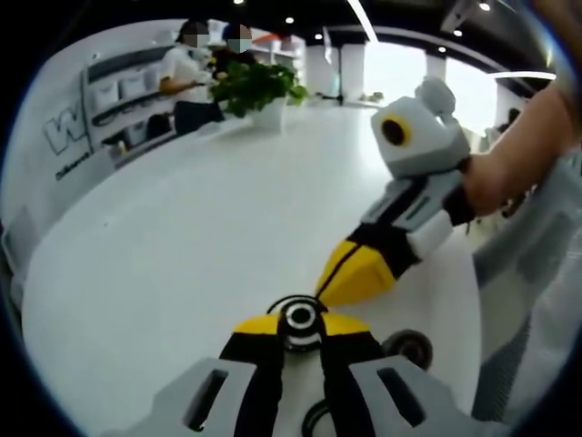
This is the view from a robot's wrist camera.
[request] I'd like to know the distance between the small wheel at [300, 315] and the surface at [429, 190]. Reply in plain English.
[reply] The direct distance between the small wheel at [300, 315] and the surface at [429, 190] works out to 12.7 cm.
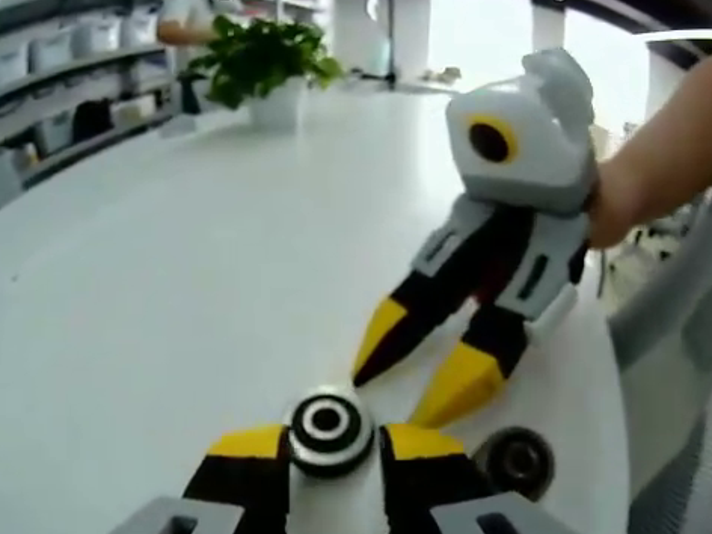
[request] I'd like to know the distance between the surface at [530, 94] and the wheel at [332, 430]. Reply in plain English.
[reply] The direct distance between the surface at [530, 94] and the wheel at [332, 430] works out to 17.4 cm.
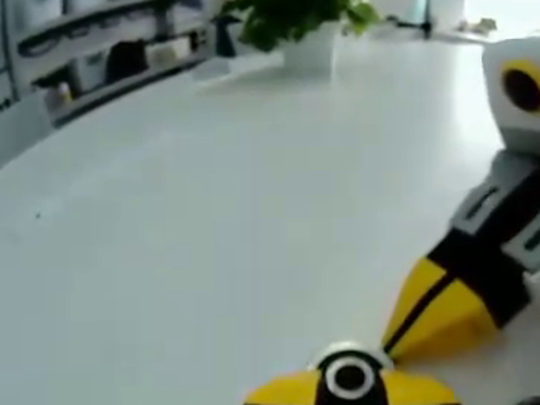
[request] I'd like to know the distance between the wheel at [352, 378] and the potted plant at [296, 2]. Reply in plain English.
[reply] The direct distance between the wheel at [352, 378] and the potted plant at [296, 2] works out to 70.4 cm.
